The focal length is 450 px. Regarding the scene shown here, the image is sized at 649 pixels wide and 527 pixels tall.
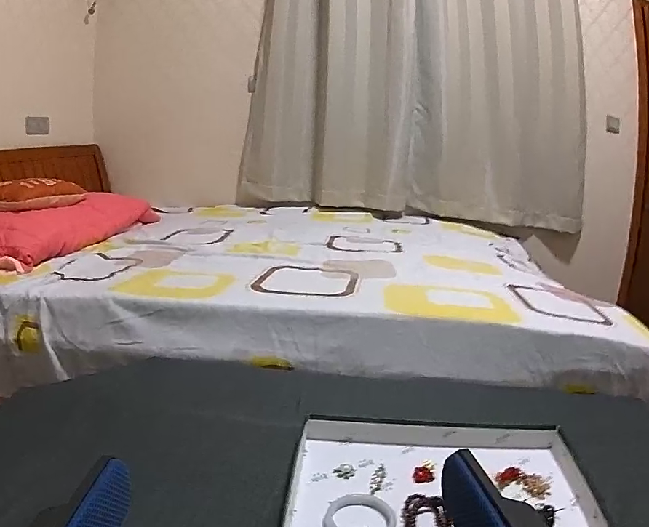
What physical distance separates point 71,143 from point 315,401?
6.826 feet

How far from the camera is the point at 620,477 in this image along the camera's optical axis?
435 millimetres

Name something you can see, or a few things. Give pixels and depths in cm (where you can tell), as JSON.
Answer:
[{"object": "tray", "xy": [291, 495], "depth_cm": 38.1}, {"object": "white bangle", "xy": [358, 525]}]

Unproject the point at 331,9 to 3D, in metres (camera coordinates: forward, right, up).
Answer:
(1.855, 0.057, 1.202)

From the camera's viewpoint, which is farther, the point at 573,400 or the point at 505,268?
the point at 505,268

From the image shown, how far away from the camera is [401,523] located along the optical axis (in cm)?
37.6

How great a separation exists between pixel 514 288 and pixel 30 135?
2.037 metres

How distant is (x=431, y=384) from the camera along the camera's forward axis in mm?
702

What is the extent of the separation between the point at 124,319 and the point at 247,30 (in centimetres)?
180.0

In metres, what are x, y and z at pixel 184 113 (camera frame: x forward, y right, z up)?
(2.149, -0.700, 0.804)

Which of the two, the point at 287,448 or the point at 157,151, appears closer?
the point at 287,448

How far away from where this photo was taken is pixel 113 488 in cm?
9.1

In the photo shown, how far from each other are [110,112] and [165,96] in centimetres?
34.3

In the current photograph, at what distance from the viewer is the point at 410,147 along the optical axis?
203.1cm

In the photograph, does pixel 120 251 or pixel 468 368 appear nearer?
pixel 468 368

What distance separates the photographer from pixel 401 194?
2.056 m

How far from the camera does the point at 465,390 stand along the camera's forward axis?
0.689 m

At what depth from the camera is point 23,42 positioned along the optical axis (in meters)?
1.530
